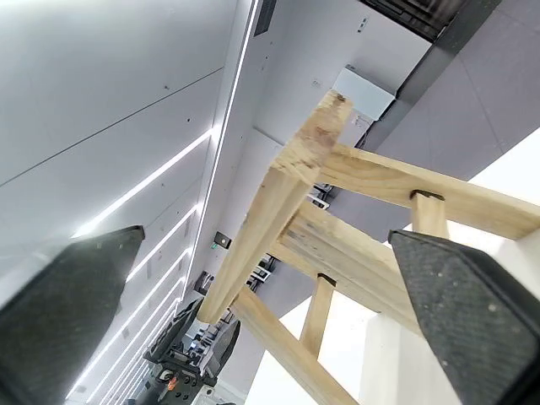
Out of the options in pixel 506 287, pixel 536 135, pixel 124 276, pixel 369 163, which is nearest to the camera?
pixel 506 287

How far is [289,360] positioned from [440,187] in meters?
0.193

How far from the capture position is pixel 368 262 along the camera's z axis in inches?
6.65

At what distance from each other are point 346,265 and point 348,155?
0.284ft

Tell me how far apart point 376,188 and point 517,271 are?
14.5 centimetres

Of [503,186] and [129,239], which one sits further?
[503,186]

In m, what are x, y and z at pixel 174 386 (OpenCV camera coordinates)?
(-0.093, 0.167, 0.253)

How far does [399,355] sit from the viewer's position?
11.61 inches

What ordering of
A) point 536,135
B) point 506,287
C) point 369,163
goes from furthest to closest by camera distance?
point 536,135
point 369,163
point 506,287

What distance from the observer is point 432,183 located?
8.31 inches

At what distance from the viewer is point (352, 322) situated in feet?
1.405

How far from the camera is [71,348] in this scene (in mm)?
62

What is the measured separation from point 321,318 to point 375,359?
147mm

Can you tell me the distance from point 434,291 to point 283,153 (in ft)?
0.239

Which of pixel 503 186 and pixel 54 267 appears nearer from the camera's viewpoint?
pixel 54 267

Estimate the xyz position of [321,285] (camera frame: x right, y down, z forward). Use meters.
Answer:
(0.053, 0.069, 0.258)

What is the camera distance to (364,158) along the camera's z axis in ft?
0.675

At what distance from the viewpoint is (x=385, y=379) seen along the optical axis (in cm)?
29.6

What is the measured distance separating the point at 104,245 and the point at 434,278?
9.4 centimetres

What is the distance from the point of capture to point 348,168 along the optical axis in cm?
21.2

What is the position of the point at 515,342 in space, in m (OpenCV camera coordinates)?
(0.045, 0.023, 0.046)

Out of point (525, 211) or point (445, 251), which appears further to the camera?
point (525, 211)

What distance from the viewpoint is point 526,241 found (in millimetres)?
230
